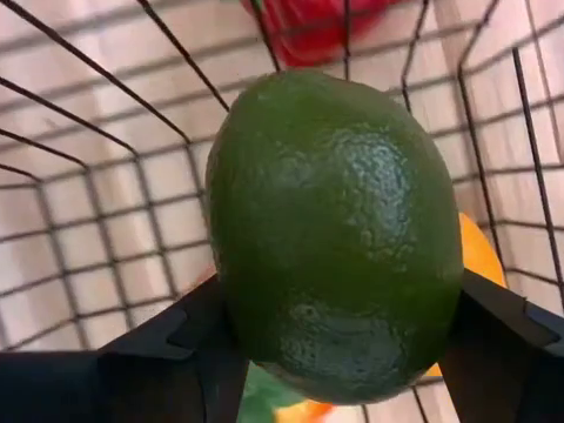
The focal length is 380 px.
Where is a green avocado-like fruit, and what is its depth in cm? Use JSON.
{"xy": [335, 229], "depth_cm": 6.4}
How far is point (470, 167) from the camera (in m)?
0.190
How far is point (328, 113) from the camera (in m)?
0.068
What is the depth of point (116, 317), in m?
0.205
